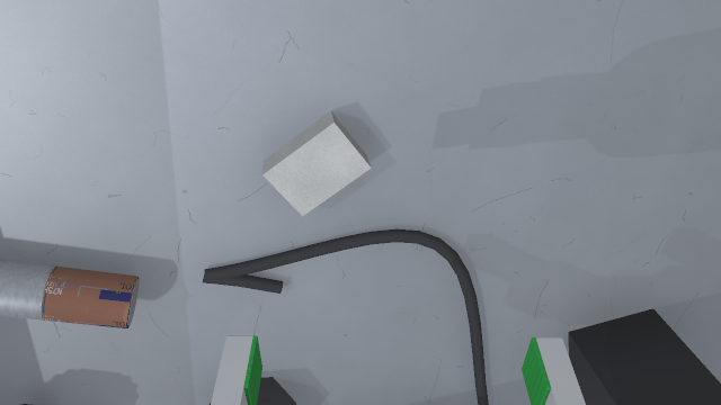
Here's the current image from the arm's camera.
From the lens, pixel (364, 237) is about 23.0 cm away.
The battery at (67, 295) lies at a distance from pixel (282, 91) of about 11.1 cm.
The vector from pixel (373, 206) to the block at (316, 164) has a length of 3.7 cm.
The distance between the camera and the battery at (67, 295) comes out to 20.7 cm.
